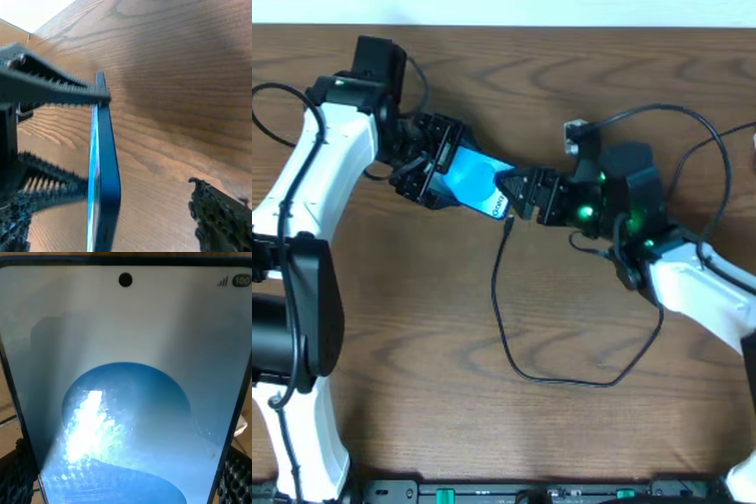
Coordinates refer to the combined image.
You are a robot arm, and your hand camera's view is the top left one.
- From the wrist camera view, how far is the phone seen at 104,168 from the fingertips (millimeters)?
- 23 mm.
